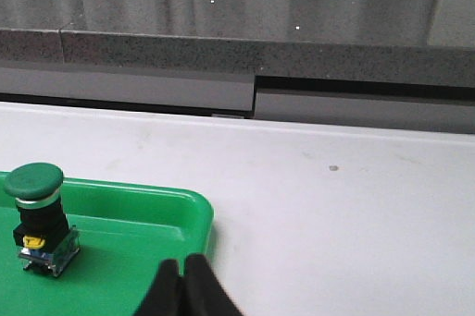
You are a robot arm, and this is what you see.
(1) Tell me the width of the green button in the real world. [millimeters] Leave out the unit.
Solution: 37
